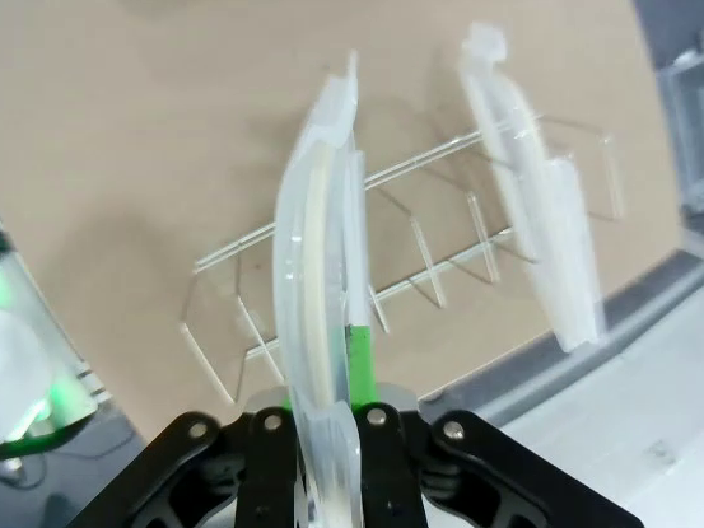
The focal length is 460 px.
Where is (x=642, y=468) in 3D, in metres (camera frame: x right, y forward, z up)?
(0.867, 1.097, -0.612)

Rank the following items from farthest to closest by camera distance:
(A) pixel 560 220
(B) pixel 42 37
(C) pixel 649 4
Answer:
1. (C) pixel 649 4
2. (B) pixel 42 37
3. (A) pixel 560 220

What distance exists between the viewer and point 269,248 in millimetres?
354

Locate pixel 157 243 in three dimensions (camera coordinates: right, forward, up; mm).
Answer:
(-151, 338, 16)

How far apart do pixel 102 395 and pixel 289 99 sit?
443 millimetres

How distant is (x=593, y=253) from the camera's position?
40.9 cm

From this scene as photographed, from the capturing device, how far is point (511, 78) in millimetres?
343

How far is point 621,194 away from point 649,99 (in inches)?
3.99

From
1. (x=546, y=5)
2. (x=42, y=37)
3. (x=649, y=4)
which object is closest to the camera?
(x=42, y=37)

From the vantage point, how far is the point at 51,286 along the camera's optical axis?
0.33 metres

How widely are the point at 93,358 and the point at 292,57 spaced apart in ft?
0.98

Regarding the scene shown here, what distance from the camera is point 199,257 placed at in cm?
34.7

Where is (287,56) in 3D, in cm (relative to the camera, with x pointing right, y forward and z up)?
(-4.7, 31.1, 15.0)

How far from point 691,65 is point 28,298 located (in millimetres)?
1855

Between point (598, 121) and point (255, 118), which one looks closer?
point (255, 118)

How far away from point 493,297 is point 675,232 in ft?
0.79

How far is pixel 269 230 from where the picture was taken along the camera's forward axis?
0.35 meters

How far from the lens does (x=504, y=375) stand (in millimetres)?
1542

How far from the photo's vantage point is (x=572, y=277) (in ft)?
0.72

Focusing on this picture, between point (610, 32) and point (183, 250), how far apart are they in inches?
16.52

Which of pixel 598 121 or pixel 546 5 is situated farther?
pixel 598 121

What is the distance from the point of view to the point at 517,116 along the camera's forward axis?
0.646ft

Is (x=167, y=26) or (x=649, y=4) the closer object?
(x=167, y=26)
